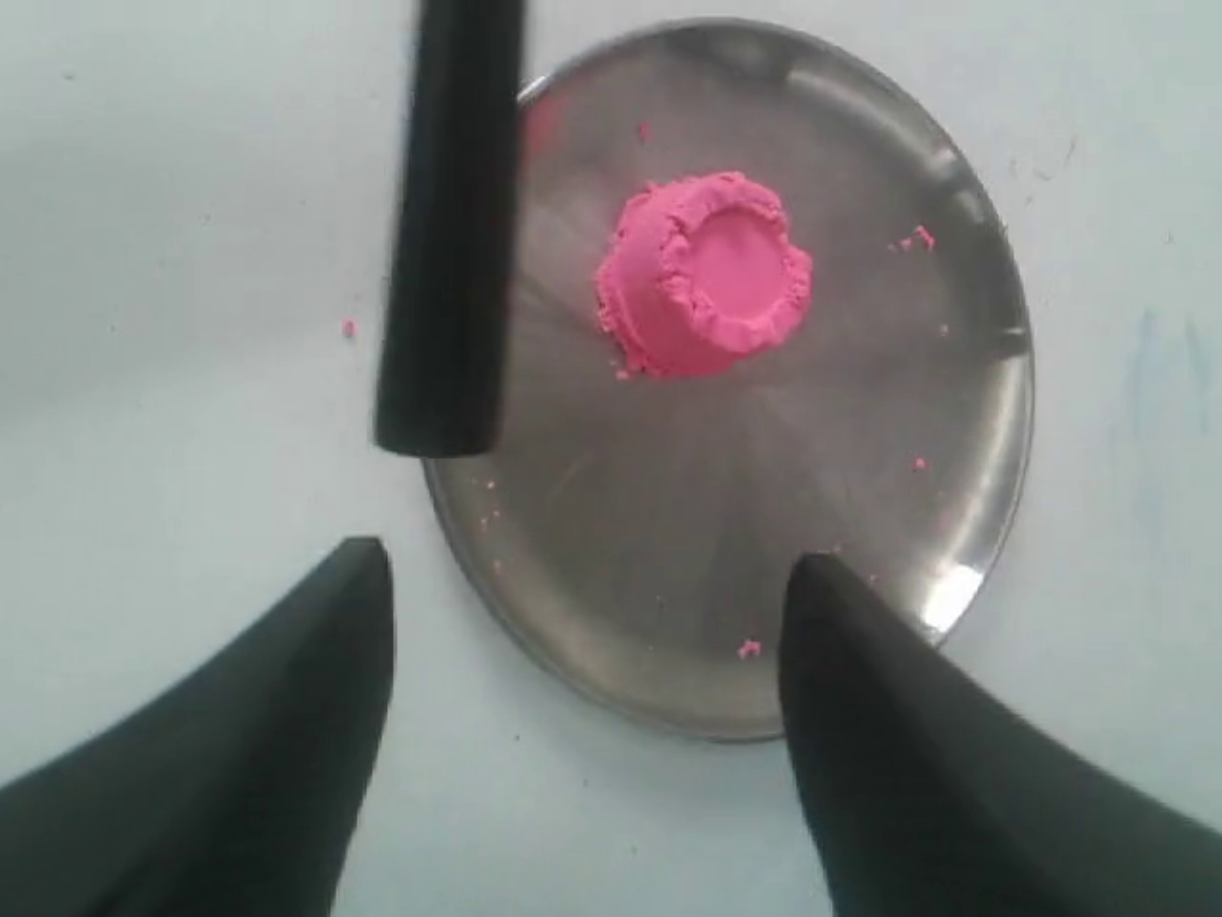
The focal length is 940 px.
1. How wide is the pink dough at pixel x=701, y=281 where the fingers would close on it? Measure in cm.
8.2 cm
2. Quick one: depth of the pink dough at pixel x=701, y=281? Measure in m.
0.342 m
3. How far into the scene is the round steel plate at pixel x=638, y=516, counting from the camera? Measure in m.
0.352 m
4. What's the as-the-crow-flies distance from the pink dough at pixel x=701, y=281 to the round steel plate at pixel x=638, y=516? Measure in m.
0.090 m
